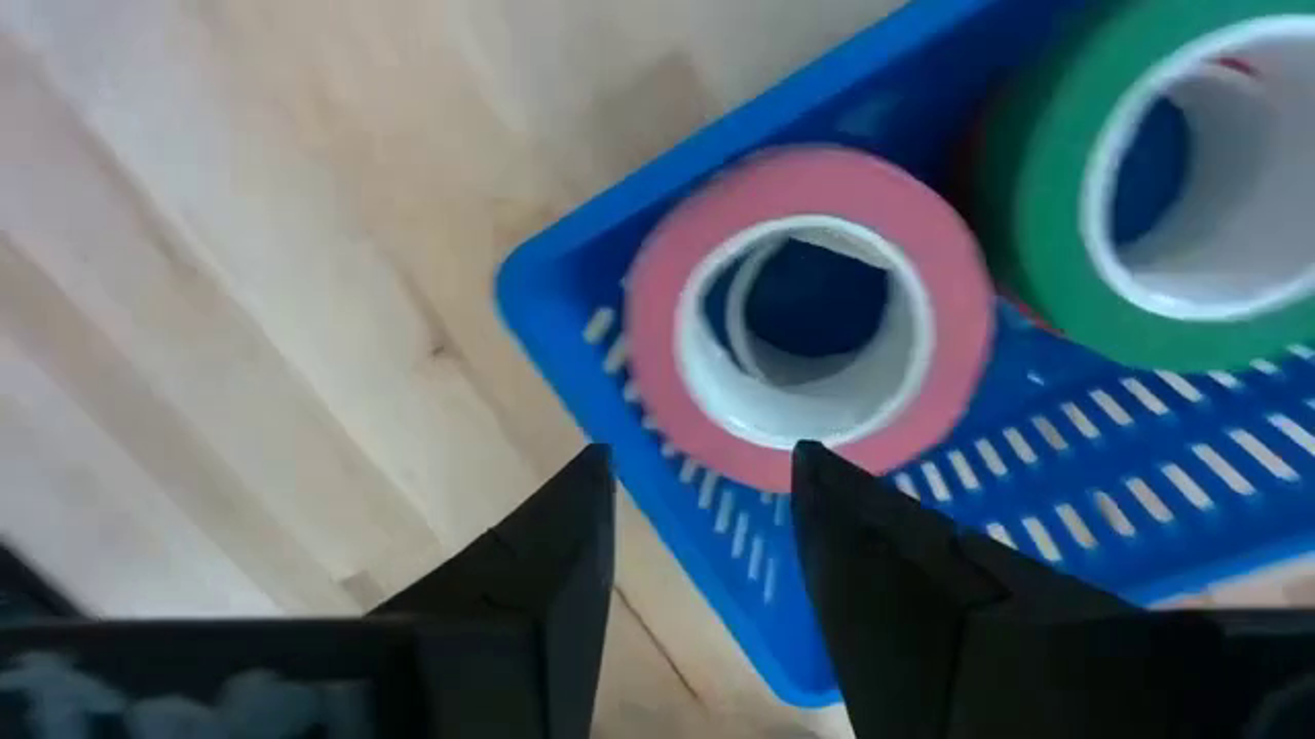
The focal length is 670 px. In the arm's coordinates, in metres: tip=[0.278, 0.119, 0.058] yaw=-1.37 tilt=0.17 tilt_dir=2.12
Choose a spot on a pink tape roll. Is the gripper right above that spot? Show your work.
Pink tape roll: pixel (874, 401)
Where the gripper would land: (725, 421)
Error right in the picture ≈ 0.028 m
Error up in the picture ≈ 0.003 m
Picture right, in the arm's axes = (cos(yaw), sin(yaw)) = (cos(-1.37), sin(-1.37)) = (0.199, -0.980)
Picture up, in the arm's axes = (-sin(yaw), cos(yaw)) = (0.980, 0.199)
Move = error right × picture right + error up × picture up = 0.028 × (0.199, -0.980) + 0.003 × (0.980, 0.199) = (0.009, -0.027) m
Goal = tip + move = (0.278, 0.119) + (0.009, -0.027) = (0.287, 0.092) m
Length of the move = √(0.009² + (-0.027)²) = 0.028 m
Lined up (within 0.02 m)? 0.028 ≥ 0.02, so no
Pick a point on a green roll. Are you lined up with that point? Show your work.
Green roll: pixel (1184, 300)
Where the gripper would land: (725, 421)
Error right in the picture ≈ 0.075 m
Error up in the picture ≈ 0.028 m
Picture right, in the arm's axes = (cos(yaw), sin(yaw)) = (cos(-1.37), sin(-1.37)) = (0.199, -0.980)
Picture up, in the arm's axes = (-sin(yaw), cos(yaw)) = (0.980, 0.199)
Move = error right × picture right + error up × picture up = 0.075 × (0.199, -0.980) + 0.028 × (0.980, 0.199) = (0.042, -0.068) m
Goal = tip + move = (0.278, 0.119) + (0.042, -0.068) = (0.320, 0.051) m
Length of the move = √(0.042² + (-0.068)²) = 0.080 m
Lined up (within 0.02 m)? 0.080 ≥ 0.02, so no
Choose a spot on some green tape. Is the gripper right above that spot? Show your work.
Green tape: pixel (1048, 120)
Where the gripper would land: (725, 421)
Error right in the picture ≈ 0.046 m
Error up in the picture ≈ 0.055 m
Picture right, in the arm's axes = (cos(yaw), sin(yaw)) = (cos(-1.37), sin(-1.37)) = (0.199, -0.980)
Picture up, in the arm's axes = (-sin(yaw), cos(yaw)) = (0.980, 0.199)
Move = error right × picture right + error up × picture up = 0.046 × (0.199, -0.980) + 0.055 × (0.980, 0.199) = (0.063, -0.034) m
Goal = tip + move = (0.278, 0.119) + (0.063, -0.034) = (0.341, 0.085) m
Length of the move = √(0.063² + (-0.034)²) = 0.072 m
Lined up (within 0.02 m)? 0.072 ≥ 0.02, so no
